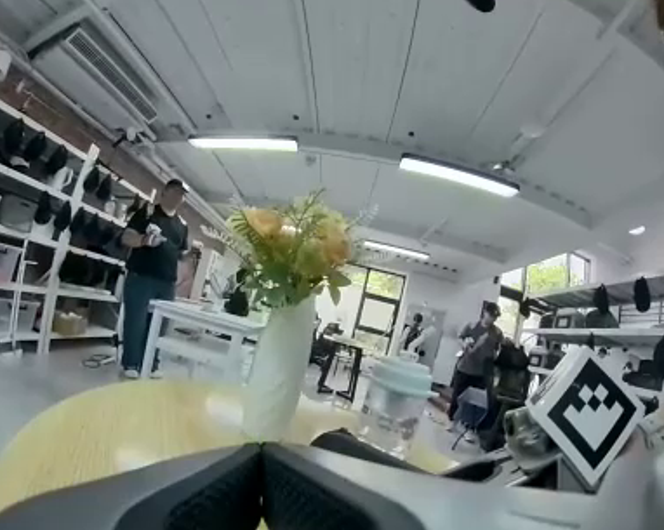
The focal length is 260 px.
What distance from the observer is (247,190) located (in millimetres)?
4819

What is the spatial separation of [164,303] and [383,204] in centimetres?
384.7

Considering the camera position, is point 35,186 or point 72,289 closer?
point 35,186

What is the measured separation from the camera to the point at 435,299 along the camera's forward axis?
6140mm

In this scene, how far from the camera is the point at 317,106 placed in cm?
264.7

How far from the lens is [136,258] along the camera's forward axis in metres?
1.784

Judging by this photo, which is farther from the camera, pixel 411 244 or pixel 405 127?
pixel 411 244

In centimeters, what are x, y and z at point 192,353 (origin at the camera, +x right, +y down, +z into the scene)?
(-78.3, 49.1, 127.8)

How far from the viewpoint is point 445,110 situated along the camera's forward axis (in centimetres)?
237.2

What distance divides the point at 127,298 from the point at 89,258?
2.776 ft

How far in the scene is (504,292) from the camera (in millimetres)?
6023

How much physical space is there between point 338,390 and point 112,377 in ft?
10.222

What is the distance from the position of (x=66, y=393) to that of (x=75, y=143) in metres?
2.706

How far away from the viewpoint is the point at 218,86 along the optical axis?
239.7 cm

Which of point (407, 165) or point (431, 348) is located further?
point (431, 348)

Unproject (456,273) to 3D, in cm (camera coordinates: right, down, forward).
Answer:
(292.7, 13.7, 622.5)

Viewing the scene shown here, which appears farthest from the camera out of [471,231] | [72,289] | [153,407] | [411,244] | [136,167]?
[411,244]

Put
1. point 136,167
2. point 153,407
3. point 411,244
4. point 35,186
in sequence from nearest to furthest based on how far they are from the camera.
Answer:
point 153,407, point 35,186, point 136,167, point 411,244

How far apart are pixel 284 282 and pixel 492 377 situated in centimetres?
249.1

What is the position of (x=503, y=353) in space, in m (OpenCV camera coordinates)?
(1.551, 0.708, 2.154)

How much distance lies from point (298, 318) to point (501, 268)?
20.263ft

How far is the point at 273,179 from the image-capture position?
14.169ft

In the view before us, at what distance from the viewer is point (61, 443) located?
109 mm
